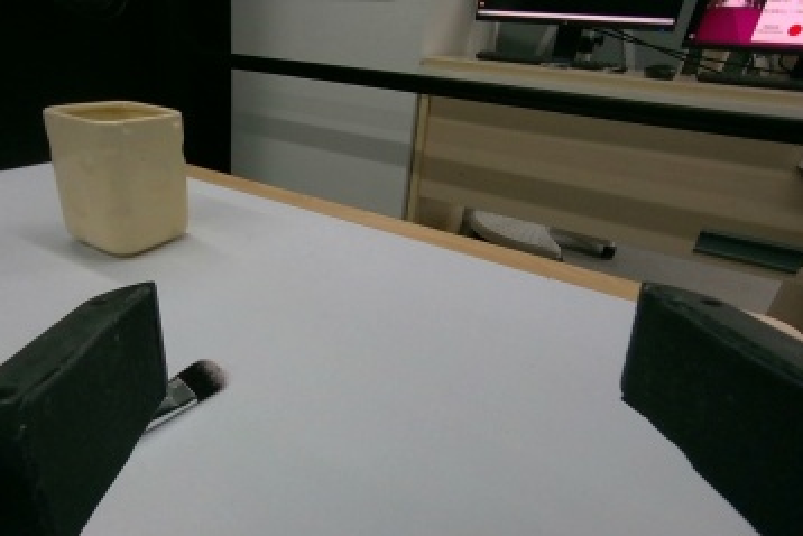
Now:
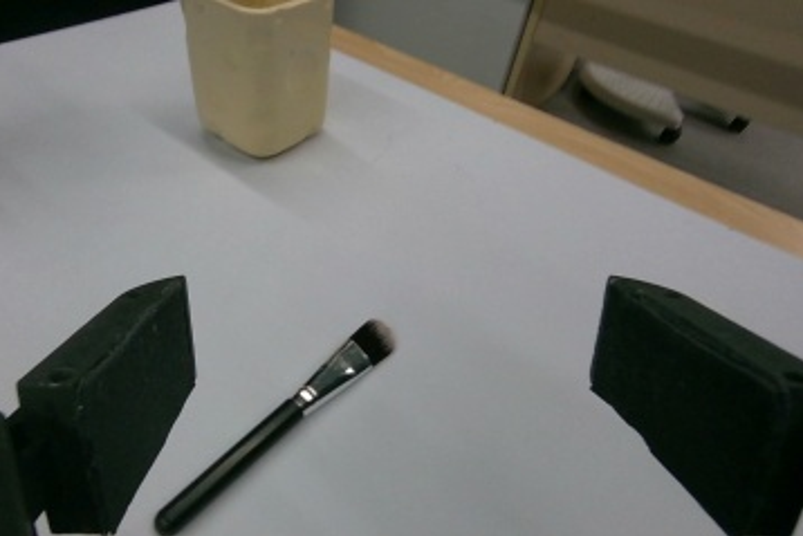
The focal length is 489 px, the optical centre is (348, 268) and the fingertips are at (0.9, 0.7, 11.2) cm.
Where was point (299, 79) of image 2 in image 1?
[152, 181]
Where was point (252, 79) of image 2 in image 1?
[105, 180]
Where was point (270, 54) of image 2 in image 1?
[121, 158]
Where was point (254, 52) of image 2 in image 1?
[106, 156]
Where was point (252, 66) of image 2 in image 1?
[105, 168]
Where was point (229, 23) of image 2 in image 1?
[82, 134]
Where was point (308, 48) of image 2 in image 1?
[159, 156]
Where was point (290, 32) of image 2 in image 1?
[139, 141]
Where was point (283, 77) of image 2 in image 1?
[136, 178]
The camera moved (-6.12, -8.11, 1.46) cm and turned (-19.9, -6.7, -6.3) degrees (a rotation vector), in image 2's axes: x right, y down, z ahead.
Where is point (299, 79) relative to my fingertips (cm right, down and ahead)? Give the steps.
Match in image 1: (152, 181)
Lens distortion: small
With the camera's turn undone = (152, 181) rotated by (19.9, 6.7, 6.3) degrees = (215, -27)
Shift in y = -27 - 79 = -106 px
Pixels from centre = -27 - 268 = -295 px
Depth = (focal length * move down - pixels from centre * move ahead) / shift = (489 * (-8.11) - (-295) * 1.46) / (-106) = (-3965.79 - (-430.7)) / (-106) = -3535.09 / (-106) = 33.3 cm
Right of the camera = (x - centre x) * depth / focal length = (299 - 348) * 33.3 / 489 = -3.3 cm
Down from the camera = (y - centre y) * depth / focal length = (79 - 268) * 33.3 / 489 = -12.9 cm
Offset = (right, down, depth) - fingertips = (-3.3, -12.9, 33.3) - (0.9, 0.7, 11.2) = (-4.2, -13.6, 22.1) cm
Would closing now pinch that exact spot? no
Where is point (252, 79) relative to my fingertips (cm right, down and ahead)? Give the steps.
Match in image 1: (105, 180)
Lens distortion: small
With the camera's turn undone = (105, 180) rotated by (19.9, 6.7, 6.3) degrees = (166, -32)
Shift in y = -32 - 79 = -111 px
Pixels from centre = -32 - 268 = -300 px
Depth = (focal length * move down - pixels from centre * move ahead) / shift = (489 * (-8.11) - (-300) * 1.46) / (-111) = (-3965.79 - (-438)) / (-111) = -3527.79 / (-111) = 31.8 cm
Right of the camera = (x - centre x) * depth / focal length = (252 - 348) * 31.8 / 489 = -6.2 cm
Down from the camera = (y - centre y) * depth / focal length = (79 - 268) * 31.8 / 489 = -12.3 cm
Offset = (right, down, depth) - fingertips = (-6.2, -12.3, 31.8) - (0.9, 0.7, 11.2) = (-7.1, -13.0, 20.6) cm
Would closing now pinch that exact spot? no
